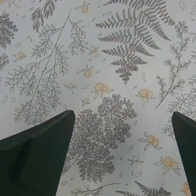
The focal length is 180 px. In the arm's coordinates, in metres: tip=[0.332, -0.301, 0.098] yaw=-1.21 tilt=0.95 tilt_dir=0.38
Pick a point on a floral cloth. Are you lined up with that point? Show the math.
Floral cloth: pixel (127, 74)
Spot straight below the gripper: (123, 112)
Gap right in the picture: about 0.005 m
Gap up in the picture: about 0.049 m
Picture right, in the arm's axes = (cos(yaw), sin(yaw)) = (cos(-1.21), sin(-1.21)) = (0.353, -0.936)
Picture up, in the arm's axes = (-sin(yaw), cos(yaw)) = (0.936, 0.353)
Move = gap right * picture right + gap up * picture up = 0.005 * (0.353, -0.936) + 0.049 * (0.936, 0.353) = (0.048, 0.013) m
Goal = tip + move = (0.332, -0.301) + (0.048, 0.013) = (0.380, -0.288) m
Length of the move = sqrt(0.048^2 + 0.013^2) = 0.050 m
Lined up (within 0.02 m)? 0.050 >= 0.02, so no
